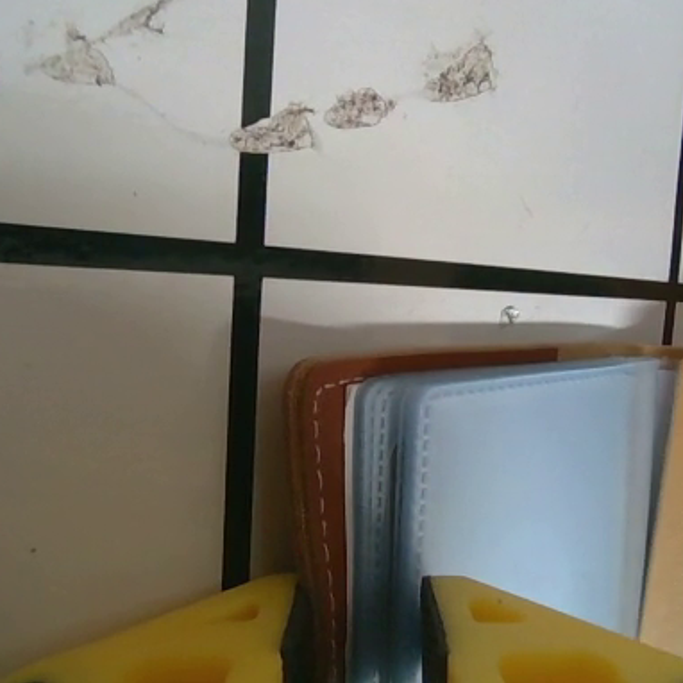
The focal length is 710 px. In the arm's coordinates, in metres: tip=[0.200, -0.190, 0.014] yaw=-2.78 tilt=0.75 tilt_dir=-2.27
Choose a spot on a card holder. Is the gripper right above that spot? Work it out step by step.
Card holder: at (503, 508)
Where the gripper would land: (366, 608)
Offset right in the image ≈ 0.024 m
Offset up in the image ≈ 0.009 m
Image right, in the arm's axes = (cos(yaw), sin(yaw)) = (cos(-2.78), sin(-2.78)) = (-0.935, -0.354)
Image up, in the arm's axes = (-sin(yaw), cos(yaw)) = (0.354, -0.935)
Move = offset right × image right + offset up × image up = 0.024 × (-0.935, -0.354) + 0.009 × (0.354, -0.935) = (-0.019, -0.017) m
Target = tip + move = (0.200, -0.190) + (-0.019, -0.017) = (0.181, -0.207) m
Length of the move = √((-0.019)² + (-0.017)²) = 0.025 m
Lined up (within 0.02 m)? 0.025 ≥ 0.02, so no
